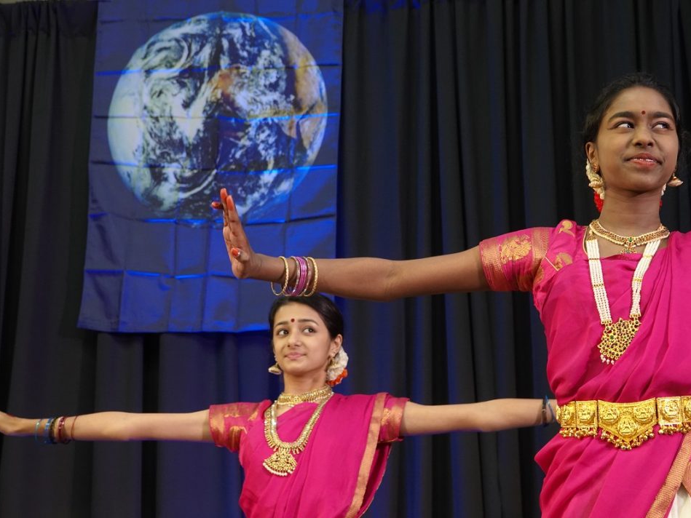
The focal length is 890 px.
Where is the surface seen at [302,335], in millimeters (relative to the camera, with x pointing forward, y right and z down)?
(2932, -142, 254)

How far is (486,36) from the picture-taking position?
399 cm

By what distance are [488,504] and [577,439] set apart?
2222 mm

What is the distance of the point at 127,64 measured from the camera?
4.22m

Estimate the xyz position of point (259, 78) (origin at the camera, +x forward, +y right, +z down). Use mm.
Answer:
(4092, -395, -833)

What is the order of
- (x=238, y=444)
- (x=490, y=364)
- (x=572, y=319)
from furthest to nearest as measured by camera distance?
(x=490, y=364) → (x=238, y=444) → (x=572, y=319)

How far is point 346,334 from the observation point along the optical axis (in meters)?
3.90

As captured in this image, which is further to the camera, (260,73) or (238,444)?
(260,73)

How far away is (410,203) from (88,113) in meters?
1.67

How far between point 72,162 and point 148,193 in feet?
1.68

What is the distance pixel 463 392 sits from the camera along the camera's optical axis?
3.66 meters

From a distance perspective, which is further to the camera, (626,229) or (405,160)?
(405,160)

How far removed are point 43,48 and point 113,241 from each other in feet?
3.66

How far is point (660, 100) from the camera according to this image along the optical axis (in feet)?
5.31

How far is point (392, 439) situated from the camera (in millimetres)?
2775

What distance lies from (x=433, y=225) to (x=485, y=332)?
55cm

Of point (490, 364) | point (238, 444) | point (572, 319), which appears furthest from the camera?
point (490, 364)

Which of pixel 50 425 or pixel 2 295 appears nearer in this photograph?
pixel 50 425

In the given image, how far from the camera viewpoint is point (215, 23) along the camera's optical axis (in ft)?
13.7

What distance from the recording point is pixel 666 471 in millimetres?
1370

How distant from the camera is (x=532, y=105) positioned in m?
3.85

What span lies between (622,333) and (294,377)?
5.26 ft

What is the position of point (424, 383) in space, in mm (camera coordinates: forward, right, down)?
(3743, 335, 524)
